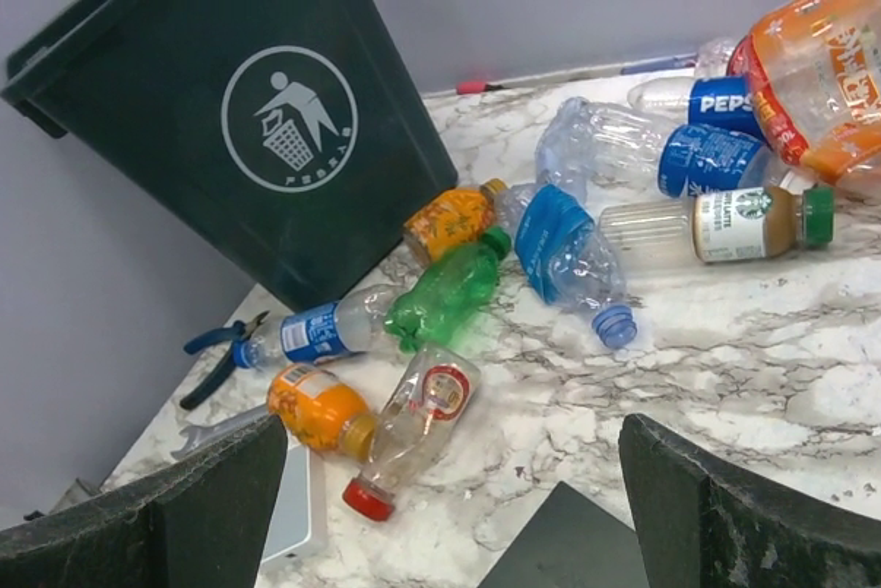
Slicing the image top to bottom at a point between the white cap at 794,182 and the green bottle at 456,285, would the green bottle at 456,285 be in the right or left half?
left
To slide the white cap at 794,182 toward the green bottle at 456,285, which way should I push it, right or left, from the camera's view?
left
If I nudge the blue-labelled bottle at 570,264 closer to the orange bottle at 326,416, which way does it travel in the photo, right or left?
left
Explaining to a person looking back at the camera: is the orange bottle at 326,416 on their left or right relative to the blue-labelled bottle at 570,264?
right
